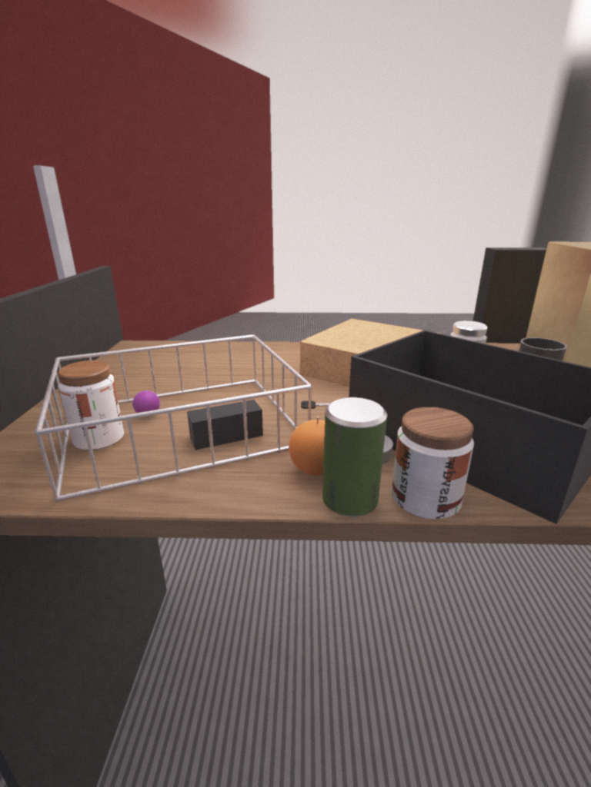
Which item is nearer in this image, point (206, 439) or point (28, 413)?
point (206, 439)

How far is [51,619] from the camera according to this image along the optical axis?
797mm

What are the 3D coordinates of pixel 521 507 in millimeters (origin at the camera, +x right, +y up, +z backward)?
(262, -133, -493)

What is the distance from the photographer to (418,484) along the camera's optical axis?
458 millimetres

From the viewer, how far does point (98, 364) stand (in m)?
0.598

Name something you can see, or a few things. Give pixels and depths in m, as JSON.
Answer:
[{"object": "jar", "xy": [90, 403], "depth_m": 0.573}]

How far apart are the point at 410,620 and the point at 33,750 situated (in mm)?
1039

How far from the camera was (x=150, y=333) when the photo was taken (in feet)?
12.825

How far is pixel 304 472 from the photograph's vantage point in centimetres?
54.0

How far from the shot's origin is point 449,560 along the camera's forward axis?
1.590 metres

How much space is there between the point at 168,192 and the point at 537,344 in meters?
3.771

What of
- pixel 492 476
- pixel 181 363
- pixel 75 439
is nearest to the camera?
pixel 492 476

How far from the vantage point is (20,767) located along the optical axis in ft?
2.333

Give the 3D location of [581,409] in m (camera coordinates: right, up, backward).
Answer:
(0.400, -0.022, -0.594)

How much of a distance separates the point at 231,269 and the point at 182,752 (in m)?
4.466

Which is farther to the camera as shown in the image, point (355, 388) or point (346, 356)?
point (346, 356)

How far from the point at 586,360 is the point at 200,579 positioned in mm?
2282

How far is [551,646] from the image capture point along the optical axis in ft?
4.211
